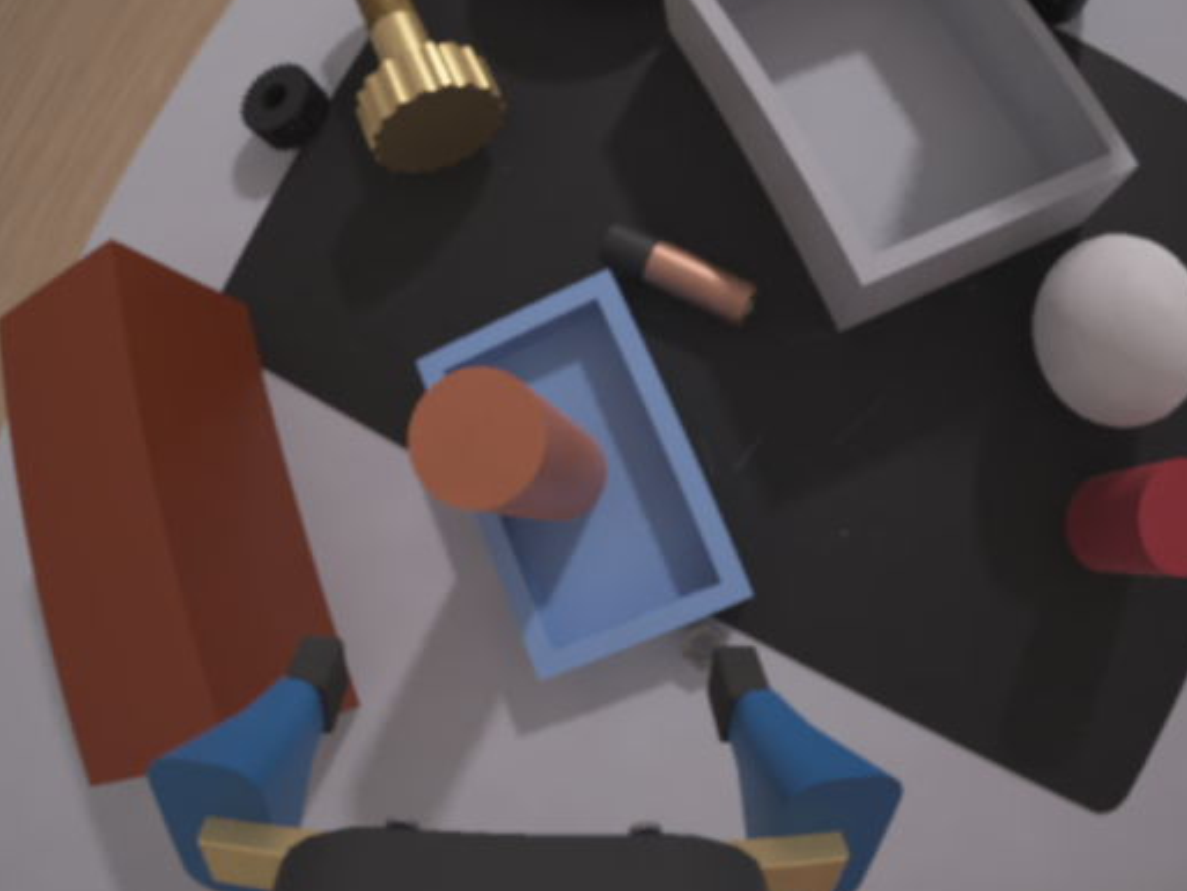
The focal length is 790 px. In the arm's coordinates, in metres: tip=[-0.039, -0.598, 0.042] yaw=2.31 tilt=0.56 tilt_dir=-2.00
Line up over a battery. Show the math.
Battery: at (679, 274)
Going straight down, the gripper lands at: (596, 625)
Offset right in the image ~ 0.025 m
Offset up in the image ~ 0.108 m
Image right, in the arm's axes = (cos(yaw), sin(yaw)) = (cos(2.31), sin(2.31)) = (-0.674, 0.739)
Image up, in the arm's axes = (-sin(yaw), cos(yaw)) = (-0.739, -0.674)
Move = offset right * image right + offset up * image up = 0.025 * (-0.674, 0.739) + 0.108 * (-0.739, -0.674) = (-0.097, -0.054) m
Target = tip + move = (-0.039, -0.598) + (-0.097, -0.054) = (-0.136, -0.652) m
Length of the move = sqrt((-0.097)**2 + (-0.054)**2) = 0.111 m
Lined up already (within 0.02 m)? 0.111 >= 0.02, so no
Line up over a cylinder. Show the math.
Cylinder: at (503, 450)
Going straight down, the gripper lands at: (596, 625)
Offset right in the image ~ -0.007 m
Offset up in the image ~ 0.046 m
Image right, in the arm's axes = (cos(yaw), sin(yaw)) = (cos(2.31), sin(2.31)) = (-0.674, 0.739)
Image up, in the arm's axes = (-sin(yaw), cos(yaw)) = (-0.739, -0.674)
Move = offset right * image right + offset up * image up = -0.007 * (-0.674, 0.739) + 0.046 * (-0.739, -0.674) = (-0.029, -0.036) m
Target = tip + move = (-0.039, -0.598) + (-0.029, -0.036) = (-0.068, -0.634) m
Length of the move = sqrt((-0.029)**2 + (-0.036)**2) = 0.046 m
Lined up already (within 0.02 m)? 0.046 >= 0.02, so no
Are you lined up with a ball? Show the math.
Ball: at (1121, 329)
Going straight down, the gripper lands at: (596, 625)
Offset right in the image ~ 0.149 m
Offset up in the image ~ 0.081 m
Image right, in the arm's axes = (cos(yaw), sin(yaw)) = (cos(2.31), sin(2.31)) = (-0.674, 0.739)
Image up, in the arm's axes = (-sin(yaw), cos(yaw)) = (-0.739, -0.674)
Move = offset right * image right + offset up * image up = 0.149 * (-0.674, 0.739) + 0.081 * (-0.739, -0.674) = (-0.160, 0.056) m
Target = tip + move = (-0.039, -0.598) + (-0.160, 0.056) = (-0.199, -0.542) m
Length of the move = sqrt((-0.160)**2 + 0.056**2) = 0.170 m
Lined up (within 0.02 m)? 0.170 >= 0.02, so no
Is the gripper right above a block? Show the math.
Block: at (153, 505)
Going straight down, the gripper lands at: (596, 625)
Offset right in the image ~ -0.109 m
Offset up in the image ~ 0.032 m
Image right, in the arm's axes = (cos(yaw), sin(yaw)) = (cos(2.31), sin(2.31)) = (-0.674, 0.739)
Image up, in the arm's axes = (-sin(yaw), cos(yaw)) = (-0.739, -0.674)
Move = offset right * image right + offset up * image up = -0.109 * (-0.674, 0.739) + 0.032 * (-0.739, -0.674) = (0.050, -0.102) m
Target = tip + move = (-0.039, -0.598) + (0.050, -0.102) = (0.011, -0.700) m
Length of the move = sqrt(0.050**2 + (-0.102)**2) = 0.114 m
Lined up (within 0.02 m)? 0.114 >= 0.02, so no
